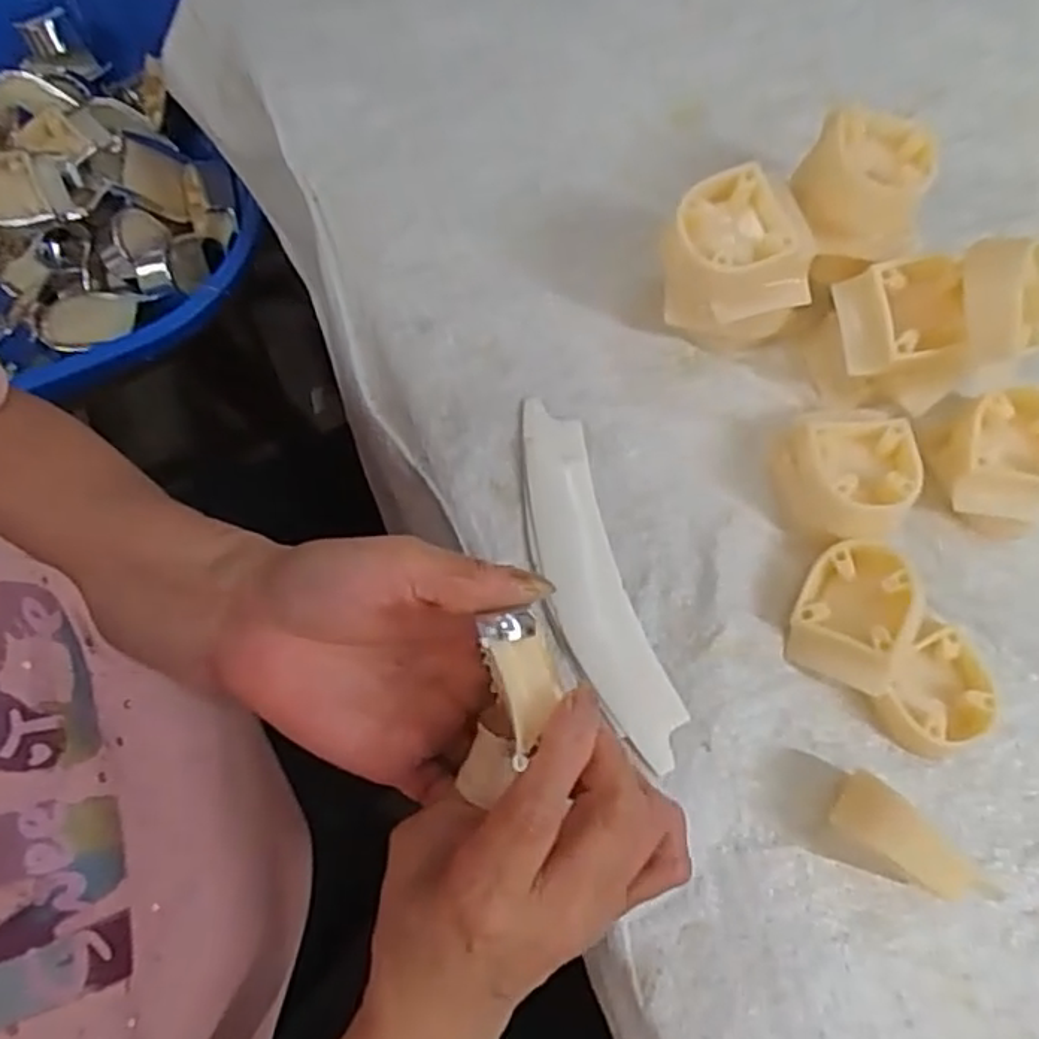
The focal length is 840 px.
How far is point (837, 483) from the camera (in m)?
0.360
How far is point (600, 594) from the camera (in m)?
0.386
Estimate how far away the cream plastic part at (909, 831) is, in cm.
33.2
